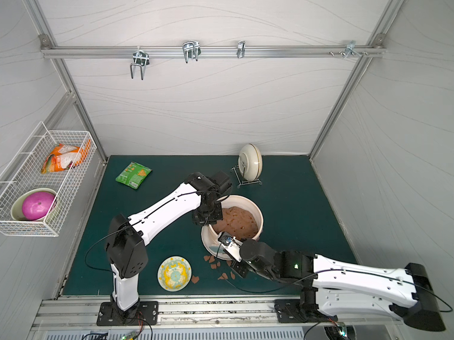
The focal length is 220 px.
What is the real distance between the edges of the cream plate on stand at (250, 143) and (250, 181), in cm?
17.7
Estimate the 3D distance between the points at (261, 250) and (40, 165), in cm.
74.2
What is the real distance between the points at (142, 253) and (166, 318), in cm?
41.8
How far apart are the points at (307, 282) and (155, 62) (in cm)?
88.6
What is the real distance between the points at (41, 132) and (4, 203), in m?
0.279
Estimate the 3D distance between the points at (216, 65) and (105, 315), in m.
1.005
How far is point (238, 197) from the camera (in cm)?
87.4
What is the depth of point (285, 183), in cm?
112.1
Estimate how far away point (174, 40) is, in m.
0.801
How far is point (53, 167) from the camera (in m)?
0.725
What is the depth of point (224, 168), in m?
1.165
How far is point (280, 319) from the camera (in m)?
0.738
